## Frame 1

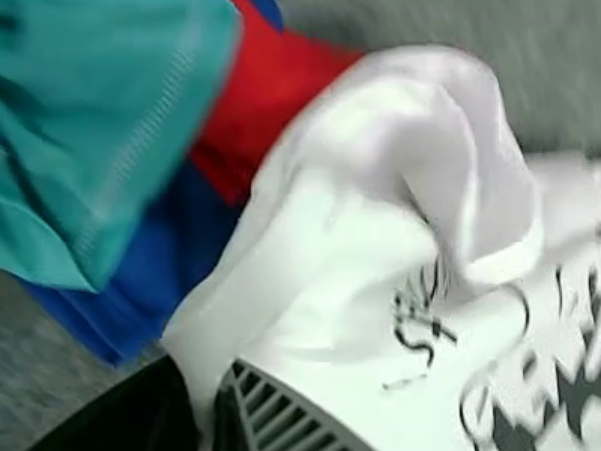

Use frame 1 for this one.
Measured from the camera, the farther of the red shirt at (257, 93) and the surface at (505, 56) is the surface at (505, 56).
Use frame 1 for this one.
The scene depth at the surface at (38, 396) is 238 mm.
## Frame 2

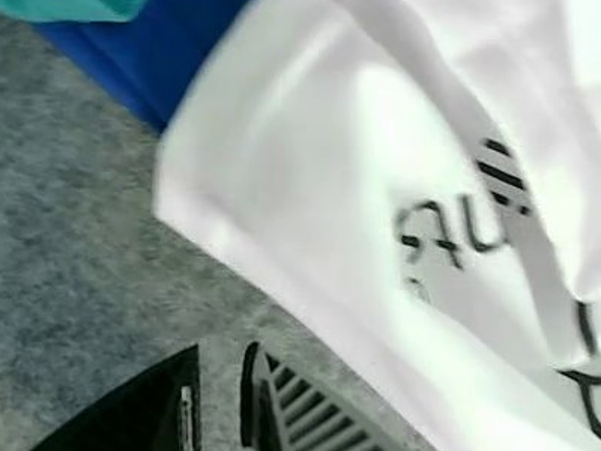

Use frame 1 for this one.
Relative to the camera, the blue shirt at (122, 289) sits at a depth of 250 mm.
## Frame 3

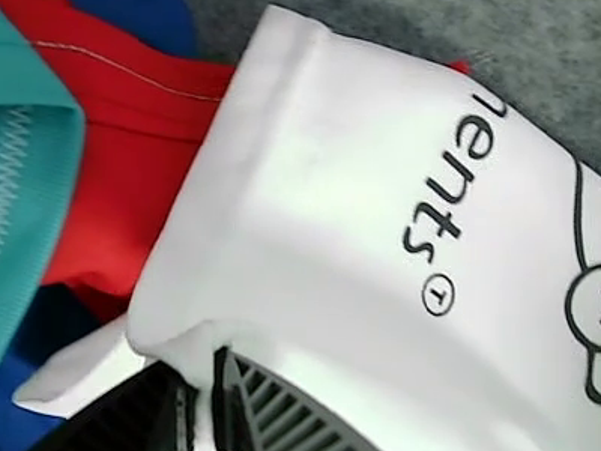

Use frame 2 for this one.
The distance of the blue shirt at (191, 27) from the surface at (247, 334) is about 83 mm.
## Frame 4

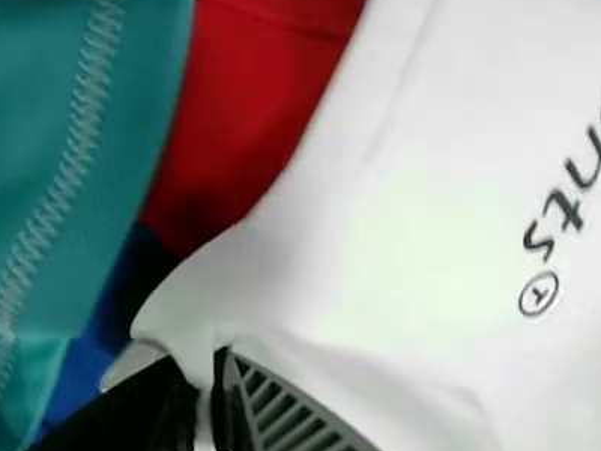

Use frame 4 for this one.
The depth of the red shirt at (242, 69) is 123 mm.
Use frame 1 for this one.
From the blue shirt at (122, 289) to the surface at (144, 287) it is 8 mm.
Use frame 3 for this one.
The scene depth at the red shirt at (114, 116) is 149 mm.
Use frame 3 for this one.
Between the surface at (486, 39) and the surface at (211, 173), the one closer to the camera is the surface at (211, 173).
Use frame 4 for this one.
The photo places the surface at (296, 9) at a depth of 130 mm.
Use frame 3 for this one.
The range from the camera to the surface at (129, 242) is 152 mm.
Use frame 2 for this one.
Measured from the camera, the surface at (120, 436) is 101 mm away.
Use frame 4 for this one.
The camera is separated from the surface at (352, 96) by 132 mm.
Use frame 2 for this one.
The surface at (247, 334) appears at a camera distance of 188 mm.
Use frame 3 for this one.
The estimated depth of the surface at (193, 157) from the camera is 160 mm.
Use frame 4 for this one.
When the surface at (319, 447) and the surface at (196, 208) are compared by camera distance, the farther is the surface at (196, 208).
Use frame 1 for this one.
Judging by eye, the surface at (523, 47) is 322 mm from the camera.
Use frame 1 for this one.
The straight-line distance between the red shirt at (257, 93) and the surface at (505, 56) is 131 mm.
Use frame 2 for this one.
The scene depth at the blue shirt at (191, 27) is 154 mm.
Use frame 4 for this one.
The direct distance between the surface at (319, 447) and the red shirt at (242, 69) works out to 66 mm.
